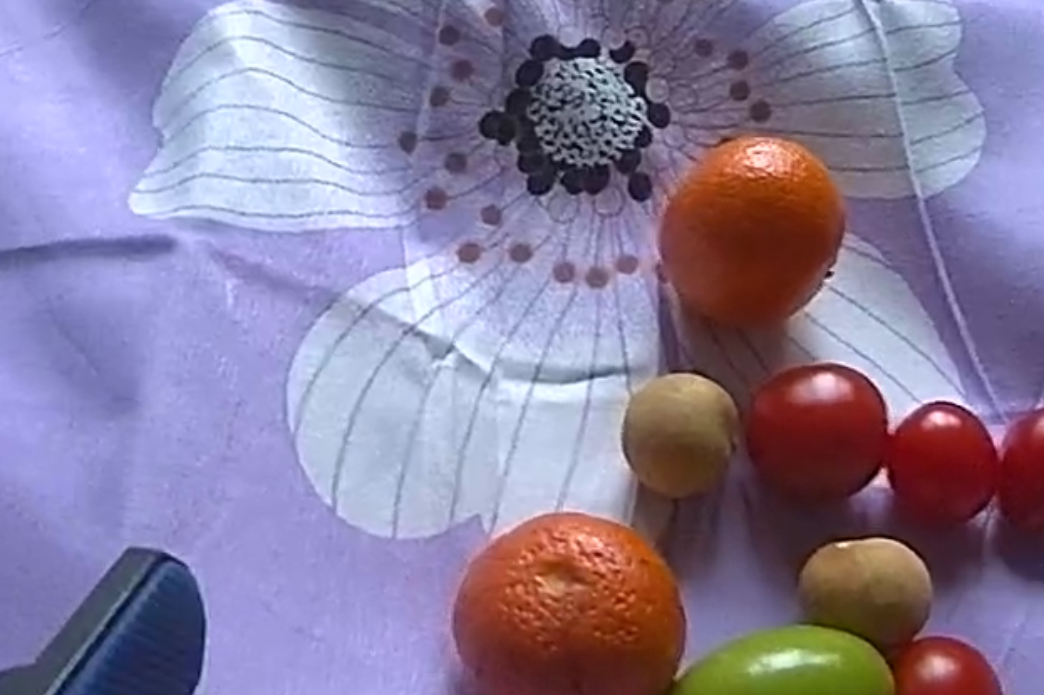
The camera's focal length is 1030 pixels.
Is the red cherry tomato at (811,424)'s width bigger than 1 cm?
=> yes
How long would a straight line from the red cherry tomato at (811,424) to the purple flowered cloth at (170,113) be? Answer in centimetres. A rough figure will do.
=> 17
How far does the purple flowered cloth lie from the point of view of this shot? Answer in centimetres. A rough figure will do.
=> 24
